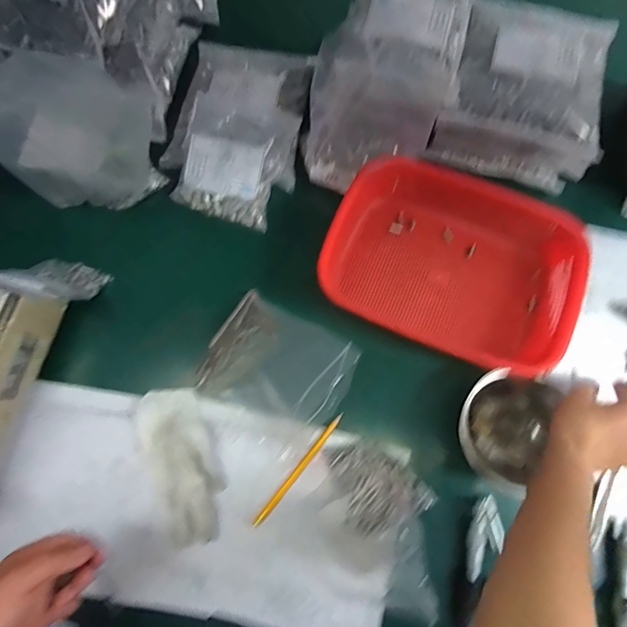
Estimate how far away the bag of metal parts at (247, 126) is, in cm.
55.9
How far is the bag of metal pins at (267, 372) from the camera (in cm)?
49.4
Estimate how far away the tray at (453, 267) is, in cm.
49.4
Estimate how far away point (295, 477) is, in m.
0.459
